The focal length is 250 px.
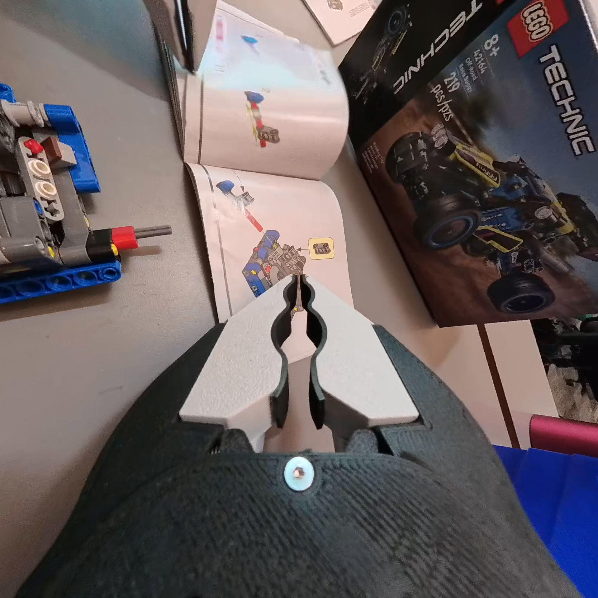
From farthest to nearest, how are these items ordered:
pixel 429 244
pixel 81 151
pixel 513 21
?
pixel 429 244 > pixel 513 21 > pixel 81 151

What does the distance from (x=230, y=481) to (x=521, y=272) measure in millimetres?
228

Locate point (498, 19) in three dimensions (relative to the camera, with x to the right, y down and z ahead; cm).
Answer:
(11.1, -15.6, 14.0)

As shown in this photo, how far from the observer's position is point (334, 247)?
184 millimetres

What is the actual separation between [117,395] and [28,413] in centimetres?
2.8

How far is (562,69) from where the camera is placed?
5.22 inches

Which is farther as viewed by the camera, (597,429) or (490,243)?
(597,429)

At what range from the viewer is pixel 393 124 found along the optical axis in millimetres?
200

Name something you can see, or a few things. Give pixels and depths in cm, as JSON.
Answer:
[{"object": "blue bag", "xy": [550, 517], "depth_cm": 15.3}]

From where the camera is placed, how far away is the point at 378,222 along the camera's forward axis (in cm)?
23.9

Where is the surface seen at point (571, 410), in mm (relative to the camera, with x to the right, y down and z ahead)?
(2523, 1030, 2326)

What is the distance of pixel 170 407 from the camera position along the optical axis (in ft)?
0.216

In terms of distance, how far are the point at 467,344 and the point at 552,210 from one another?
170 millimetres

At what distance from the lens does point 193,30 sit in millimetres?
126

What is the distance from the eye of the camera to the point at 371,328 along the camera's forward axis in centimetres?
9.3

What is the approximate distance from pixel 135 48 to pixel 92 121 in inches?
2.31

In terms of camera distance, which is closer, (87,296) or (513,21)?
(87,296)

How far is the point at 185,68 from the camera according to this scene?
0.141m
